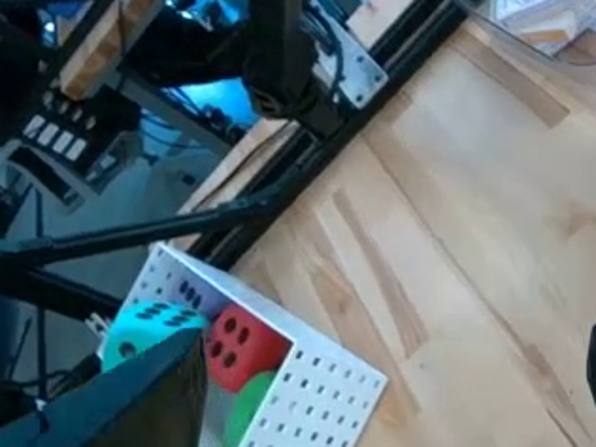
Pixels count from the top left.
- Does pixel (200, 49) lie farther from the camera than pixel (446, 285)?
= Yes
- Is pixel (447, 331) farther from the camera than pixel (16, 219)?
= No
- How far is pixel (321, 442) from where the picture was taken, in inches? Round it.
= 20
